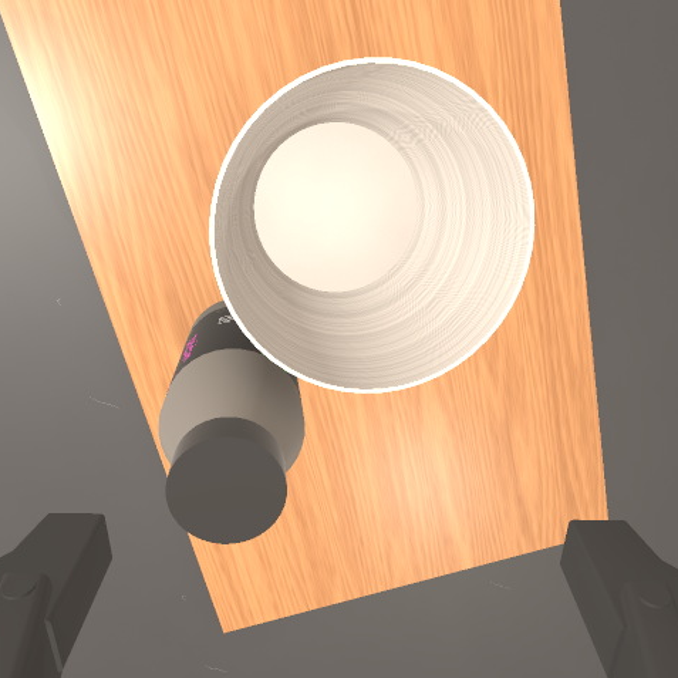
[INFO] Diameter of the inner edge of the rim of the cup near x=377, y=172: 8 centimeters
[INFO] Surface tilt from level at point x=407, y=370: 89 deg
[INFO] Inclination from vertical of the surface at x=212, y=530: 90 deg
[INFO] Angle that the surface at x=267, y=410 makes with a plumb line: 20 deg
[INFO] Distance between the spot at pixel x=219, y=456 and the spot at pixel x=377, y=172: 15 centimeters
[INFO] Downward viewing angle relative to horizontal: 73 deg
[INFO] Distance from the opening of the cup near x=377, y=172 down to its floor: 9 centimeters
